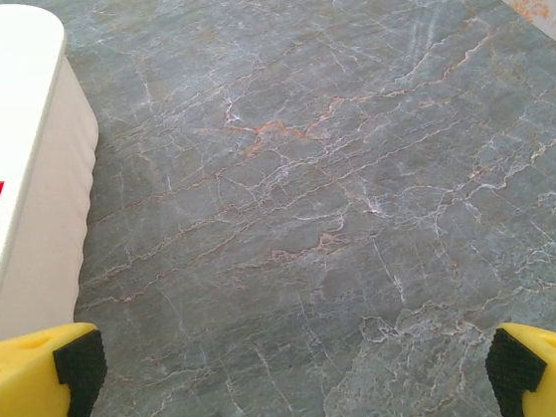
Report the depth value at the point at (543,119). Give it in cm. Tell me briefly. Close to 20.8 cm.
Work out how far the white plastic tub near (42,188) is from the point at (438,190). Give it in cm. Tell me briefly. roughly 17.1 cm
I want to know how far the white plastic tub near (42,188) is from the camera. Give it in cm. Tell me briefly. Close to 14.5 cm.
Would you say the point at (477,153) sits under 39 cm away from the camera? Reply YES or NO. YES
The point at (211,81) vs the point at (439,410), which is nearer the lens? Answer in a sentence. The closer one is the point at (439,410).
farther from camera: the point at (250,414) than the point at (481,211)? Reply YES or NO. NO
Measure the straight-line distance from the point at (211,81) to the point at (439,410). Give it in cm. Answer in a sentence. They're about 22.1 cm apart.
